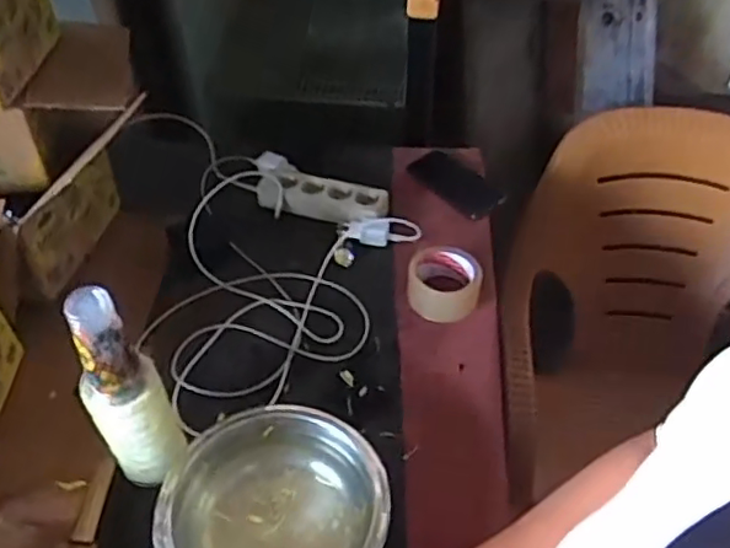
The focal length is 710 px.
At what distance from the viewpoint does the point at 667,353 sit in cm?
137.7

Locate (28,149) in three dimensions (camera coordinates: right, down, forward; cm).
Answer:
(-42.6, -15.8, 90.3)

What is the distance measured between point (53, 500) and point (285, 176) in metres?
0.567

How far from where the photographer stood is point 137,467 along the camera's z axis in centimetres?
77.4

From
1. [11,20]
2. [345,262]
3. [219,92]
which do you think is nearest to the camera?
[11,20]

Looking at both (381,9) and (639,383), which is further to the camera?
(381,9)

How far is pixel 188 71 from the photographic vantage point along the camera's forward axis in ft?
4.075

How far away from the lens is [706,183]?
4.261 feet

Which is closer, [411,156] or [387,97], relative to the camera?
[411,156]

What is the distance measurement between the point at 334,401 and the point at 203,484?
0.213 meters

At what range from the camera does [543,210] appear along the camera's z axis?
130.1cm

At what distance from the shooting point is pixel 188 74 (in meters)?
1.236

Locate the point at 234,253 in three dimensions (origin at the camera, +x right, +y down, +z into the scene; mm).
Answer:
(-194, -30, 1058)

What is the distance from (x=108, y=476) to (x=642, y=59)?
140.6 centimetres

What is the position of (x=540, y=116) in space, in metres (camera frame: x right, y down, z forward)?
(0.389, -0.351, 1.585)

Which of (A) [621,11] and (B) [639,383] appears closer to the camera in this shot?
(B) [639,383]

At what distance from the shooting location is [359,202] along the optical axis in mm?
1097

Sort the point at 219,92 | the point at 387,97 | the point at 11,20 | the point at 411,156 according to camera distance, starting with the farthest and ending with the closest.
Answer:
the point at 387,97, the point at 219,92, the point at 411,156, the point at 11,20

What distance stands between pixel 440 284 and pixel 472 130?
629mm

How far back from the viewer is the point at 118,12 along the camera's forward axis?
112.8 centimetres

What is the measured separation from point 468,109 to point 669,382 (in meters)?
0.686

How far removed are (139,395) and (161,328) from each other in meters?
0.277

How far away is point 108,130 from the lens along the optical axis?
92.6cm
